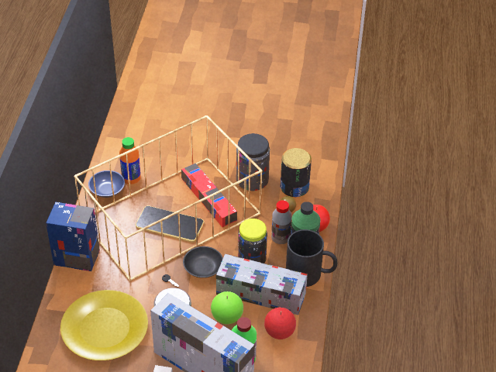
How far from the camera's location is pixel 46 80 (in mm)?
2820

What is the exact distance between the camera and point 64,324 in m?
2.334

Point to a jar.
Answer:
[253, 240]

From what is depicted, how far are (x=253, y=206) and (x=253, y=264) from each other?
0.254m

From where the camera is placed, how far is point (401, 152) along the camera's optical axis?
156.58 inches

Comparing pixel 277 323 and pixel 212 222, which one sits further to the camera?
pixel 212 222

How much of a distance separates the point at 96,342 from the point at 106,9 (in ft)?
4.686

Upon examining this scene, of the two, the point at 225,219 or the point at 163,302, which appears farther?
the point at 225,219

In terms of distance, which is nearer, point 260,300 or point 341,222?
point 260,300

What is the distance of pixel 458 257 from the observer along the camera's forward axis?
11.853 feet

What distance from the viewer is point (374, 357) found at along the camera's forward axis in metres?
3.316

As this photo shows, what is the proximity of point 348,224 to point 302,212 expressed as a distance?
131.9 centimetres

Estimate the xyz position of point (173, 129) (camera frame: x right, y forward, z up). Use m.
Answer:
(-0.200, 2.810, 0.154)

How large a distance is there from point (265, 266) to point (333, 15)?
1.087 meters

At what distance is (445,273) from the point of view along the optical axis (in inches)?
140.29

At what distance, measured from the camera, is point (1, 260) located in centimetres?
261.1

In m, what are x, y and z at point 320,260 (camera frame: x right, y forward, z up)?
(0.167, 2.395, -0.171)

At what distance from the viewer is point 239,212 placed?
2.600m

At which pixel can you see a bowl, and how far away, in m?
[202, 261], 2.482 m
